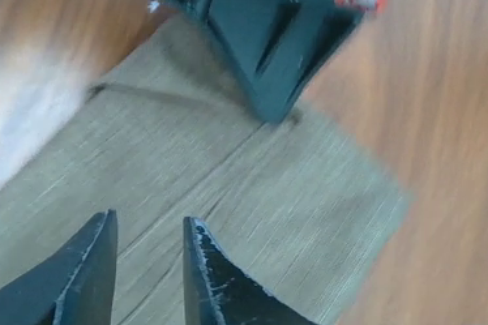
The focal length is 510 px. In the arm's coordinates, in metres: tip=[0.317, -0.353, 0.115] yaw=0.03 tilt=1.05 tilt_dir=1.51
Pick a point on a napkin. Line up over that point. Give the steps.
Napkin: pixel (182, 191)
Spot straight below the gripper: (123, 234)
Gap right in the image ~ 0.029 m
Gap up in the image ~ 0.021 m
Image right, in the arm's axes = (cos(yaw), sin(yaw)) = (cos(0.03), sin(0.03)) = (1.000, 0.030)
Image up, in the arm's axes = (-sin(yaw), cos(yaw)) = (-0.030, 1.000)
Move = gap right * image right + gap up * image up = 0.029 * (1.000, 0.030) + 0.021 * (-0.030, 1.000) = (0.028, 0.022) m
Target = tip + move = (0.317, -0.353) + (0.028, 0.022) = (0.345, -0.331) m
Length of the move = sqrt(0.028**2 + 0.022**2) = 0.036 m
Already lined up (within 0.02 m)? 0.036 >= 0.02, so no
